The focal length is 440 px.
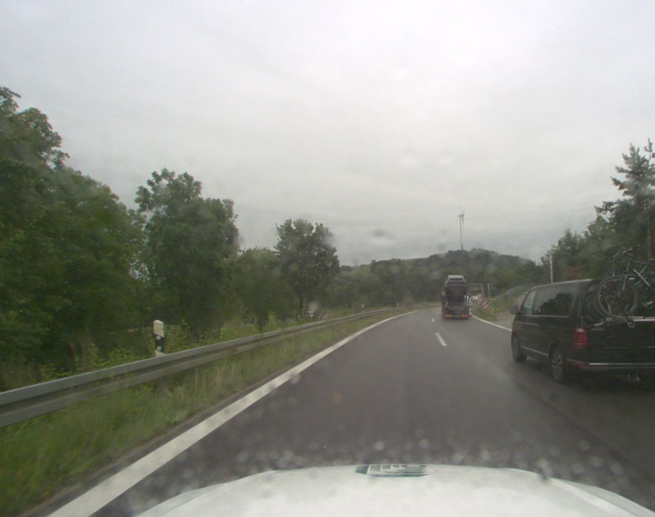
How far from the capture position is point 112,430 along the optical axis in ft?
15.8

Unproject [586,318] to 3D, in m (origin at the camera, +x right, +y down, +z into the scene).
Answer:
(4.10, 0.91, 6.32)

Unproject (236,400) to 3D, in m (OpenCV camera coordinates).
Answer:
(-1.39, 2.22, 6.93)

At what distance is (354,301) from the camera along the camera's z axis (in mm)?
33021

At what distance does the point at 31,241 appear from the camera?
11373mm

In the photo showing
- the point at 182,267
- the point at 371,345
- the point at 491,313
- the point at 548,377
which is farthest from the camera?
the point at 491,313

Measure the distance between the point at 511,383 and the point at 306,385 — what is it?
3763mm

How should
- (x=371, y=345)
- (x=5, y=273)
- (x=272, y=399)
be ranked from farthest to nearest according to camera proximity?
1. (x=371, y=345)
2. (x=5, y=273)
3. (x=272, y=399)

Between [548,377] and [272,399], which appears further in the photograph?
[548,377]

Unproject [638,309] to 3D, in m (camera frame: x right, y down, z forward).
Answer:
(4.32, 0.68, 5.47)

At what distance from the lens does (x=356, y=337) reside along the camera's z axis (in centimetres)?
1825

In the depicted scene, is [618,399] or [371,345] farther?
[371,345]

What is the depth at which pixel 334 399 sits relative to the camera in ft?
21.8

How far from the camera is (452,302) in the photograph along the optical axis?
34.4 metres

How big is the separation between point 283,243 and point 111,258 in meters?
18.3

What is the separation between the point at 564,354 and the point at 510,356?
405 centimetres

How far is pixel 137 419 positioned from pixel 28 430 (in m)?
1.06

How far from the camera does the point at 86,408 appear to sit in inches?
202

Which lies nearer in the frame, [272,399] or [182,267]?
[272,399]

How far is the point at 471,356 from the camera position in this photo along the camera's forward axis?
11.4 meters

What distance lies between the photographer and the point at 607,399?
5.74 meters

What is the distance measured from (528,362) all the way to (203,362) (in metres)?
7.17

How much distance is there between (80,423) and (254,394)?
9.81 feet
